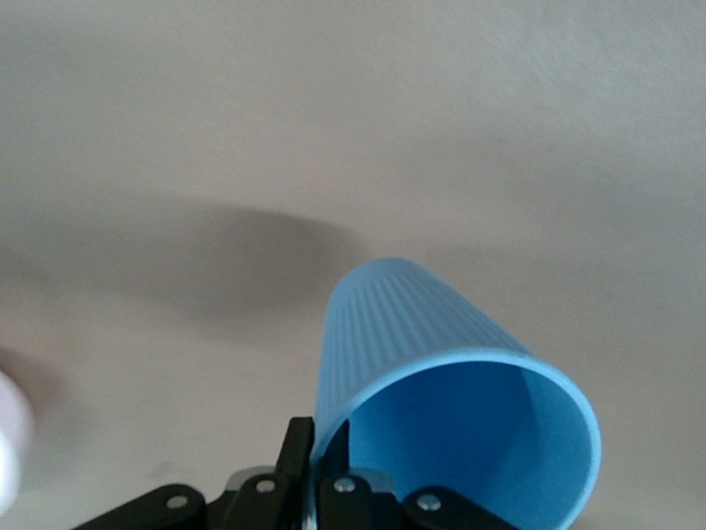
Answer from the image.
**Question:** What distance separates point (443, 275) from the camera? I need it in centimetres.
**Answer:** I'd say 30.6 centimetres.

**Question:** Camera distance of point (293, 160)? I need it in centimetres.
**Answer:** Looks like 27.1 centimetres.

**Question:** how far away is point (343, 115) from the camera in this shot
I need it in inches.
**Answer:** Maybe 10.4 inches.

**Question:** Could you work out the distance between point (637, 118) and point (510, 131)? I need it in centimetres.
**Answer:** They're about 7.2 centimetres apart.

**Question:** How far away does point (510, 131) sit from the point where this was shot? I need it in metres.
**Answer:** The depth is 0.276 metres.

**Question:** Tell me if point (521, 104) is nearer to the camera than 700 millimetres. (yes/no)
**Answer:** Yes

